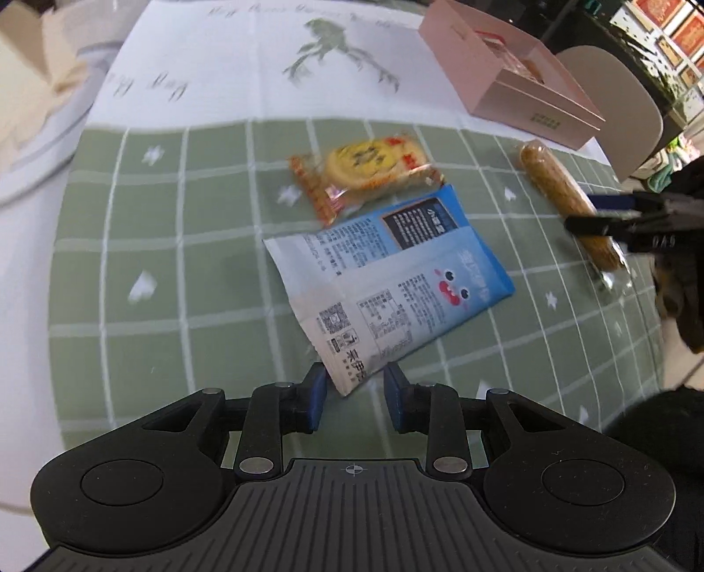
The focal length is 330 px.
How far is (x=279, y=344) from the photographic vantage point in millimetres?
169

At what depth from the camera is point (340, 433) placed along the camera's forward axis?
6.30 inches

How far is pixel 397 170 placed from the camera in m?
0.202

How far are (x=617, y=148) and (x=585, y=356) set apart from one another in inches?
29.62

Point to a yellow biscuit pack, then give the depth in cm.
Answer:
[365, 172], 19.4 cm

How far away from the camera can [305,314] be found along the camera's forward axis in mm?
170

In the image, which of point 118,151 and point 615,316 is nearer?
point 118,151

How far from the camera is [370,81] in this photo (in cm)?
26.7

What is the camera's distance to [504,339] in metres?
0.206

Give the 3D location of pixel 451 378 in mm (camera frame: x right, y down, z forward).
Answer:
(59, 52, 187)

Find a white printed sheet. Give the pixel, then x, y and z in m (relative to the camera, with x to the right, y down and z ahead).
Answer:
(264, 66), at (-0.080, -0.205, 0.243)

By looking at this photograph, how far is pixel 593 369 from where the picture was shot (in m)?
0.222

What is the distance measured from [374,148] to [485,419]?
6.93 inches

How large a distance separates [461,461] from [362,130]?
0.242 meters

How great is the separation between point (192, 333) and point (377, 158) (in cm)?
15.3

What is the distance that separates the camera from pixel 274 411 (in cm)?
8.3

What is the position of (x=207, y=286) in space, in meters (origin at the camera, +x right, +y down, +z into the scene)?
(-0.079, -0.003, 0.169)

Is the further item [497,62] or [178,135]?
[497,62]

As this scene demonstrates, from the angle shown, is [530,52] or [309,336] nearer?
[309,336]
